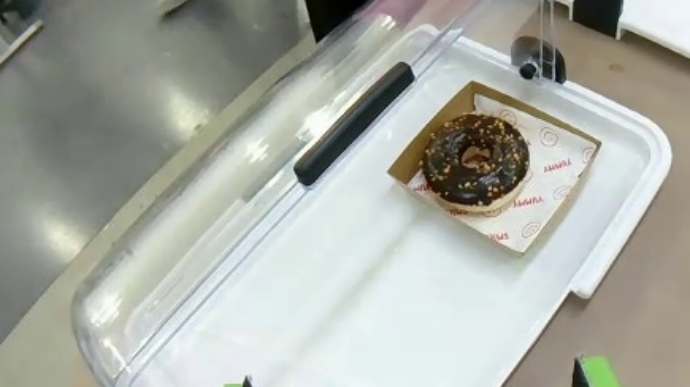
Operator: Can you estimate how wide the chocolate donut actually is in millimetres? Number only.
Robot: 90
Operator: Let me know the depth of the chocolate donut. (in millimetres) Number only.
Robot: 493
